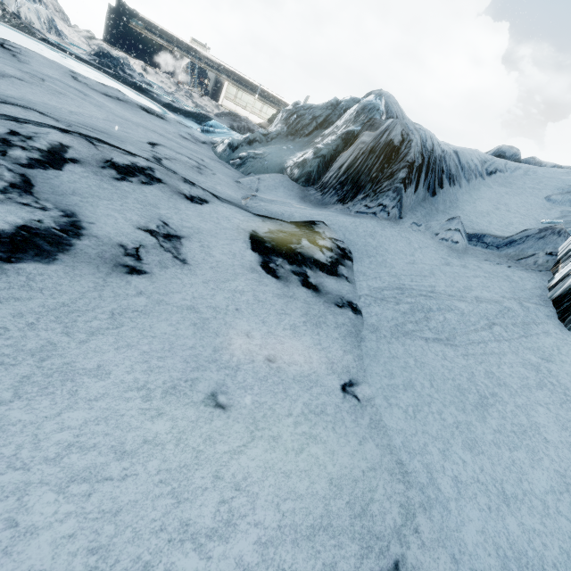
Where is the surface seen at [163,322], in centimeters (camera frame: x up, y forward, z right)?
(-28, 219, -93)

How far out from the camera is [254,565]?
1.27 metres

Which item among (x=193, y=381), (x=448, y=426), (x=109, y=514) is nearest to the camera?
(x=109, y=514)

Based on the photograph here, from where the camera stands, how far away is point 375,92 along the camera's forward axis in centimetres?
1245

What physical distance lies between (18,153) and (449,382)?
15.4 ft

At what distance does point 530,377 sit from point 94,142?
5921 millimetres

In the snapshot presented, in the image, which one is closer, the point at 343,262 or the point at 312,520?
the point at 312,520

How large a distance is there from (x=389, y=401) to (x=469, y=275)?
3.45m

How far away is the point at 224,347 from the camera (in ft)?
7.41

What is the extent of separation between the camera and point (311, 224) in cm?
552

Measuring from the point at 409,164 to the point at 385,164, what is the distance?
55cm

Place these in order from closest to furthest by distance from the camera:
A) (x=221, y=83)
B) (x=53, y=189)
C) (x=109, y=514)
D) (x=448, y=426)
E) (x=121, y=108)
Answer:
(x=109, y=514) < (x=448, y=426) < (x=53, y=189) < (x=121, y=108) < (x=221, y=83)

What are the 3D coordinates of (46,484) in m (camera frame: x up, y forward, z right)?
(-0.82, 1.18, -0.98)

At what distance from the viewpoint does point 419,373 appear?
283 centimetres

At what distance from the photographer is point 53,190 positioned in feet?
8.61

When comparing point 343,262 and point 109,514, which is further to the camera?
point 343,262

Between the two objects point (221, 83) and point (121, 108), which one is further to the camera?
point (221, 83)

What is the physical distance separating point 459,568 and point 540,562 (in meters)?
0.54

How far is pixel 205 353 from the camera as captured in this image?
83.8 inches

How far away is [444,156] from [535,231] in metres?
3.44

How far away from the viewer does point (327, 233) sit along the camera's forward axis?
5230 mm

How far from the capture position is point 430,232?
6.26 meters

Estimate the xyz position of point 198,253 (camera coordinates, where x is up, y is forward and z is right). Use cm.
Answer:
(35, 313, -95)
